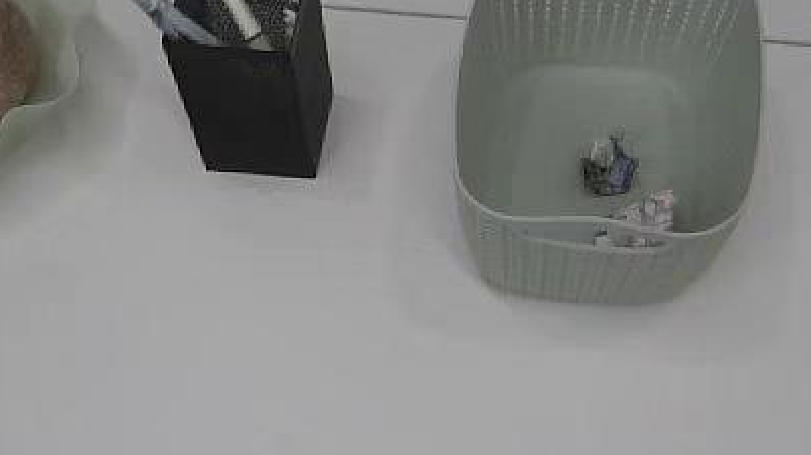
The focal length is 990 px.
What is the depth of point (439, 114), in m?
0.639
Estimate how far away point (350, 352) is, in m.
0.565
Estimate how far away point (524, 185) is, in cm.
60.7
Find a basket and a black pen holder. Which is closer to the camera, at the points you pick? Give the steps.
Basket: pixel (587, 47), depth: about 63.3 cm
Black pen holder: pixel (257, 106), depth: about 56.9 cm
Depths: 56.9 < 63.3
Closer to the camera: black pen holder
